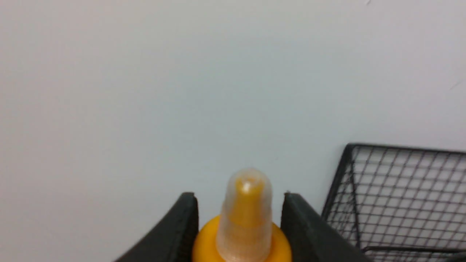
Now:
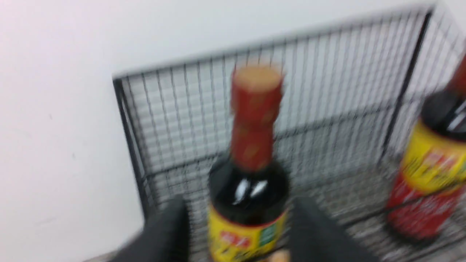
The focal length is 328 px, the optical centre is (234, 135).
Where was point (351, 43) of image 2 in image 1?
out of view
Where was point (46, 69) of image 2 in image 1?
[304, 122]
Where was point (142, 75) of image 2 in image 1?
[373, 147]
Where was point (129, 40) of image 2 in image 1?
[381, 115]
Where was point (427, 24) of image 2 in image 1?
out of view
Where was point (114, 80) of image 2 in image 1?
[352, 146]
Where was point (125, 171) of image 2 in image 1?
hidden
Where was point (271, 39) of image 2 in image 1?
out of view
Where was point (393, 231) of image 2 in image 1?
out of view
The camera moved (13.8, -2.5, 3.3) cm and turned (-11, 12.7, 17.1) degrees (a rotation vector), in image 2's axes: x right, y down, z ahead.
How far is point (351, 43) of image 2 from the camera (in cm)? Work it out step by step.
Match in image 1: out of view, so can't triangulate
Estimated depth: about 37.9 cm
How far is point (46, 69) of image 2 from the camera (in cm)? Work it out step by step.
Match in image 1: (304, 122)
Lens distortion: small
With the camera's turn undone = (304, 122) rotated by (11, -12.7, -17.1) degrees = (216, 50)
Parallax in x = 216 - 46 = 170 px
Pixels from centre = 216 - 234 = -18 px
Depth = (focal length * move right - pixels from centre * move ahead) / parallax = (328 * 13.8 - (-18) * 3.3) / 170 = (4526.4 - (-59.4)) / 170 = 4585.8 / 170 = 27.0 cm
